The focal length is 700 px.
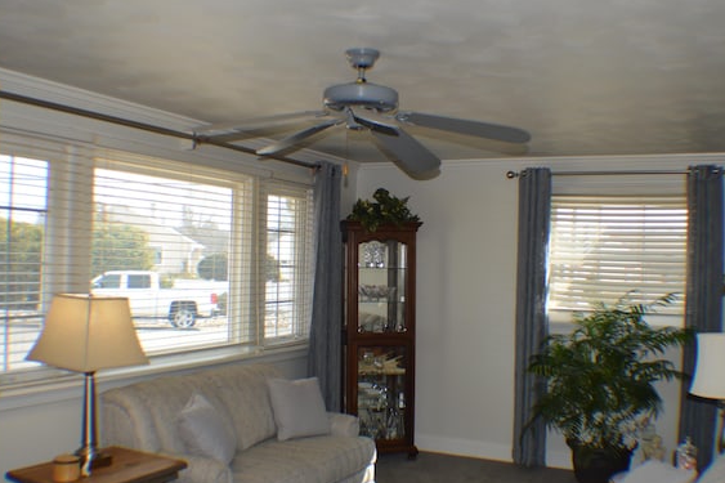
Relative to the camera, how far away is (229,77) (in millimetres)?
3537

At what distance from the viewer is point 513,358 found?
5.83 meters

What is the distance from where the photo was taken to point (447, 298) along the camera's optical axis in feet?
20.0

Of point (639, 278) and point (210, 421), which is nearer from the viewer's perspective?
point (210, 421)

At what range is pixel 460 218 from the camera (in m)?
6.09

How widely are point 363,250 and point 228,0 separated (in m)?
3.55

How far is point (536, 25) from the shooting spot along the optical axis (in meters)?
2.63

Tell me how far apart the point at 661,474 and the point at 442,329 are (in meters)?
3.33

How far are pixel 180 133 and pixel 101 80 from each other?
842 mm

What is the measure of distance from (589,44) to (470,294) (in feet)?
11.2

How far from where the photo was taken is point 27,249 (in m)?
3.65

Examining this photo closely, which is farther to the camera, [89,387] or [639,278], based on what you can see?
[639,278]

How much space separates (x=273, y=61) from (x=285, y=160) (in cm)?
224

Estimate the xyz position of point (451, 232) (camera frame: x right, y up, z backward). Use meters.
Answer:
(0.78, 0.08, -6.12)

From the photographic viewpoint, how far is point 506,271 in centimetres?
589

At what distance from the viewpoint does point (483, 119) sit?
167 inches

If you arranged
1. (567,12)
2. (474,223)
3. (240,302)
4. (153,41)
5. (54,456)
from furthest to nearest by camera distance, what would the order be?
(474,223)
(240,302)
(54,456)
(153,41)
(567,12)

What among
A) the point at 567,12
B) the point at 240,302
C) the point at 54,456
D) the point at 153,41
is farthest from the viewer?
the point at 240,302

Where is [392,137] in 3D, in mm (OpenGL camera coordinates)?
(122, 428, -2860)

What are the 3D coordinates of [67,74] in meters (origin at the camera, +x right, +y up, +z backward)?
(-1.47, 0.83, -3.51)

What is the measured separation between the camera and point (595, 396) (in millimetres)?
4865

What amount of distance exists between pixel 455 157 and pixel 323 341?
6.20 ft

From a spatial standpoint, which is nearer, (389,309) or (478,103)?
(478,103)
